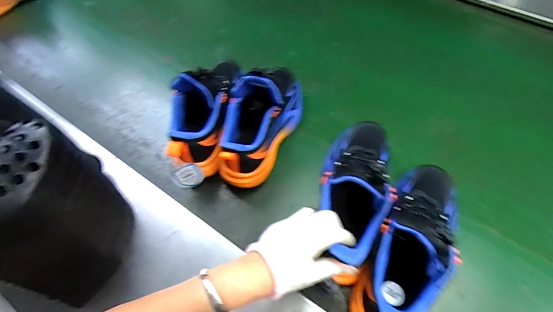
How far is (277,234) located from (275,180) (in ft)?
0.488

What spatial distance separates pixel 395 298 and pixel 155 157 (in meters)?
0.438

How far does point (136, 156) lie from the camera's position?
0.550 metres

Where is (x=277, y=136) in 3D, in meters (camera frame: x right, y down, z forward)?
(0.001, -0.034, 0.523)

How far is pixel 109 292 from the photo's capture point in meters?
0.418

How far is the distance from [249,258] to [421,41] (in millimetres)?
737

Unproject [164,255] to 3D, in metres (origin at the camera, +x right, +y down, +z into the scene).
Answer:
(-0.163, 0.144, 0.442)

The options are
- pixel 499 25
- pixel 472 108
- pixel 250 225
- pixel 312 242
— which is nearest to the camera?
pixel 312 242

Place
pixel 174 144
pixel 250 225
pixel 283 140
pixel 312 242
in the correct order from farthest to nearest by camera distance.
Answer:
pixel 283 140 > pixel 250 225 > pixel 174 144 > pixel 312 242

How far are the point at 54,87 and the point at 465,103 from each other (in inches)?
34.57

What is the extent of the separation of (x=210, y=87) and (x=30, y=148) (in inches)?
9.44

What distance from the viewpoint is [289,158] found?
1.716 ft

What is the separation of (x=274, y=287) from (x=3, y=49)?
914 millimetres

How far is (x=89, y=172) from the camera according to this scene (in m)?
0.348

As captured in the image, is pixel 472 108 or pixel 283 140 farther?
pixel 472 108

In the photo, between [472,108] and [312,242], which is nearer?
[312,242]

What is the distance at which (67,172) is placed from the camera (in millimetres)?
341

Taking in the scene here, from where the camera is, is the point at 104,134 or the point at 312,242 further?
the point at 104,134

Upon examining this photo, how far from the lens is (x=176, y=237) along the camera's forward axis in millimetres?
452

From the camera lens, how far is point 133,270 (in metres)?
0.432

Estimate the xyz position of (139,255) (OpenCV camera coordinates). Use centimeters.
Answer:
(-19.9, 14.4, 43.9)

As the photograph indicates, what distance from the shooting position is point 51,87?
2.159 ft

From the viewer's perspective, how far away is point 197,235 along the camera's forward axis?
455 millimetres
